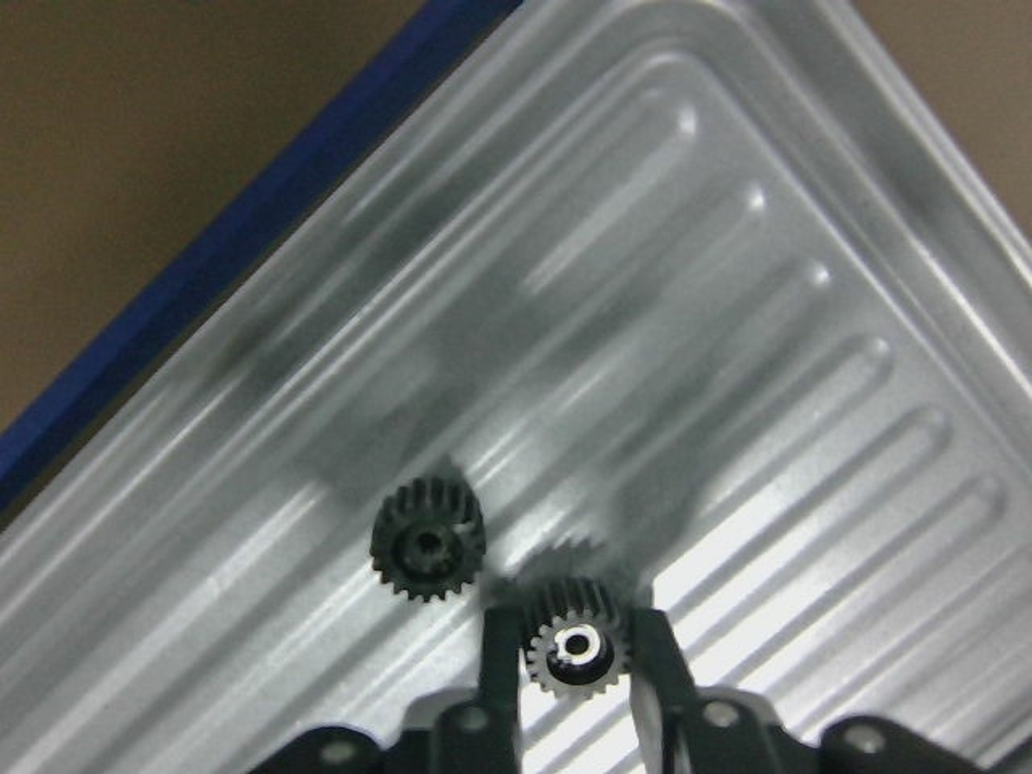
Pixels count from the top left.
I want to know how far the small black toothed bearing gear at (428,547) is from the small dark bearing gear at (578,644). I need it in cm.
3.6 cm

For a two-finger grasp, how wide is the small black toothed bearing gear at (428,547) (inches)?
0.8 in

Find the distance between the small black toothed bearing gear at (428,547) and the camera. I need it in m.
0.141 m

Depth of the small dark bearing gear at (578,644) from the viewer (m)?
0.147 m

